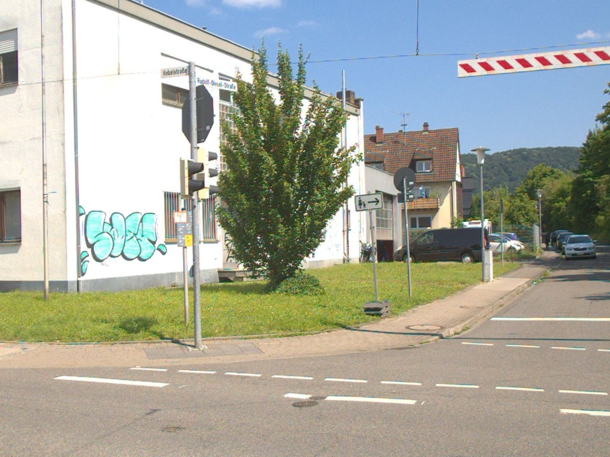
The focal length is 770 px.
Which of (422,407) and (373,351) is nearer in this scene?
(422,407)

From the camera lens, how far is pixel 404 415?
772cm

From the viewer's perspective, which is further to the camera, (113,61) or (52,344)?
(113,61)

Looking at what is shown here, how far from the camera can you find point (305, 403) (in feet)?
27.7

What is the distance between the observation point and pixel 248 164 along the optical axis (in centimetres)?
1969

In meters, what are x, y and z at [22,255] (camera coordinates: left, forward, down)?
(7.81, 20.91, 0.71)

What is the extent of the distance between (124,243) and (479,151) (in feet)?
41.6

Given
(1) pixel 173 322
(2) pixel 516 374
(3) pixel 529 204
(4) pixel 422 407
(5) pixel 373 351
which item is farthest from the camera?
(3) pixel 529 204

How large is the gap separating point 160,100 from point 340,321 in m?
12.4

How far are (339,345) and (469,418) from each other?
17.6 ft

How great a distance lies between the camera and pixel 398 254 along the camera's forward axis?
43035 mm

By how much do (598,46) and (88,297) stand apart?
12.2m

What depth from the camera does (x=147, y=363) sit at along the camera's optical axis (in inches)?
441

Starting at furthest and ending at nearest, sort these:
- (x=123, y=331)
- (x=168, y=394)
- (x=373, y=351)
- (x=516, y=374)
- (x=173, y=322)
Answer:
(x=173, y=322)
(x=123, y=331)
(x=373, y=351)
(x=516, y=374)
(x=168, y=394)

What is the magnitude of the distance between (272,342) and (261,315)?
196 cm

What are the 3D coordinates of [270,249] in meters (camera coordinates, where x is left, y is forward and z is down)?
(0.88, 19.31, 0.50)

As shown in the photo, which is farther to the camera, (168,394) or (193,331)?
(193,331)

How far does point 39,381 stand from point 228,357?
3002 millimetres

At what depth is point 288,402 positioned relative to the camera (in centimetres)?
828

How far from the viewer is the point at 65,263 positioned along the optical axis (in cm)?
2023

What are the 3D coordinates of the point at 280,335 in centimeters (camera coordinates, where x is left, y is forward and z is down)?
(43, 1342, 177)

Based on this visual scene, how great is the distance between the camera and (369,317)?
15088 mm

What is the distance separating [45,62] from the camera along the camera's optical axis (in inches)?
809
